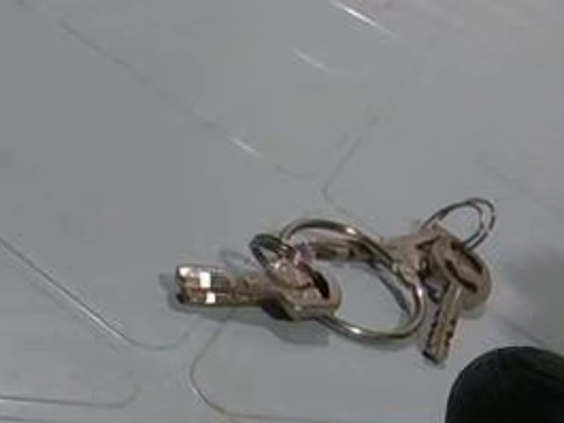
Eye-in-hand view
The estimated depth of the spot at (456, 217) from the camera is 29.2 cm.
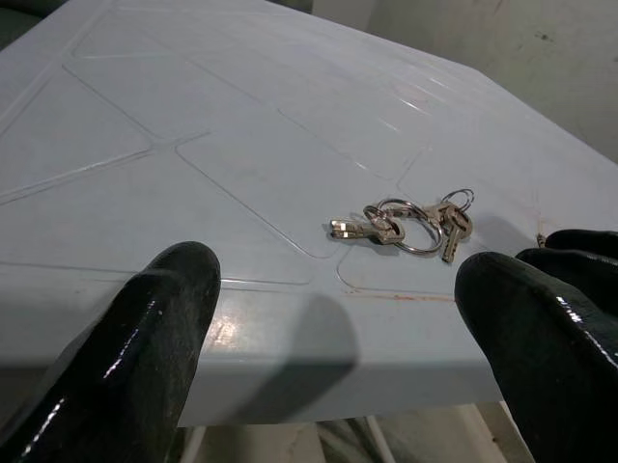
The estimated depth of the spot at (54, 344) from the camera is 10.5 cm.
